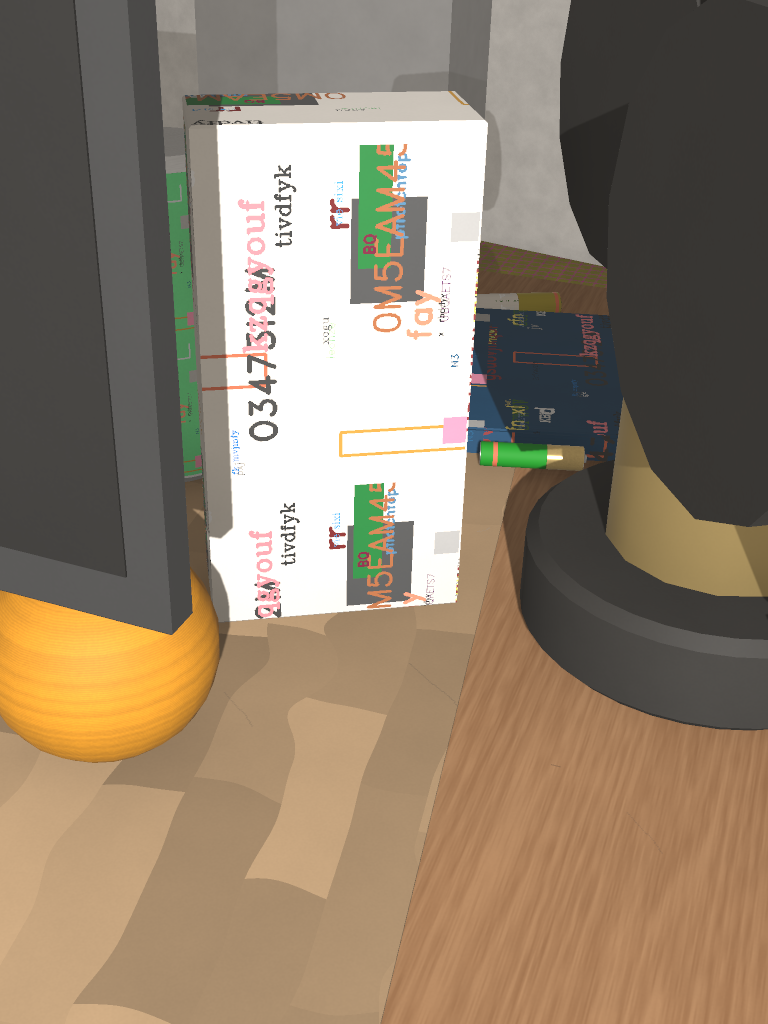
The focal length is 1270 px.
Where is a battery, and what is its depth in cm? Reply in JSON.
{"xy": [532, 456], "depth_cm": 53.9}
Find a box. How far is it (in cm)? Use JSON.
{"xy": [333, 343], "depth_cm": 39.6}
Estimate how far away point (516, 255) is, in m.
3.66
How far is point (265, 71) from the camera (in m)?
2.45
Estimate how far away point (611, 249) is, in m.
0.28
